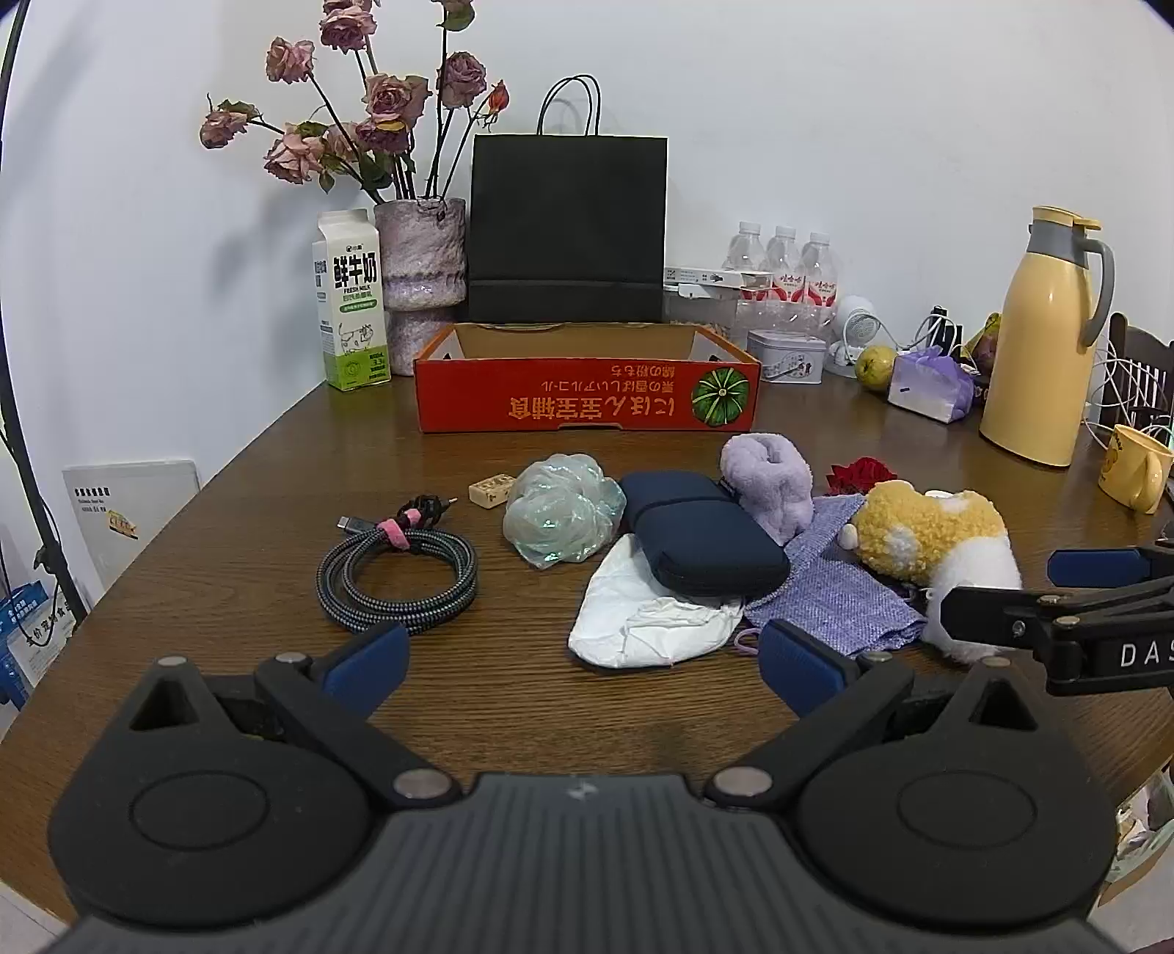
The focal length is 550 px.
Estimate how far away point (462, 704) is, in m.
0.216
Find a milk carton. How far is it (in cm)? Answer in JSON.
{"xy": [348, 282], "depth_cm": 59.8}
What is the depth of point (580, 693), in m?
0.224
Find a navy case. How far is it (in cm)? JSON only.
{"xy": [703, 544], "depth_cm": 26.8}
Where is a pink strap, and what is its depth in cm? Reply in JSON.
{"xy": [389, 528], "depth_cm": 30.7}
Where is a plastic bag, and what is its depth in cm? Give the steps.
Position in the image: (564, 508)
Endpoints: (518, 551), (602, 470)
Size in pixels = √((602 - 518)² + (551 - 470)²) = 117 px
Physical size ≈ 6.6 cm
Depth = focal length · physical size / size in pixels = 550 · 6.6 / 117 = 31.0 cm
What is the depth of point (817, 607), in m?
0.268
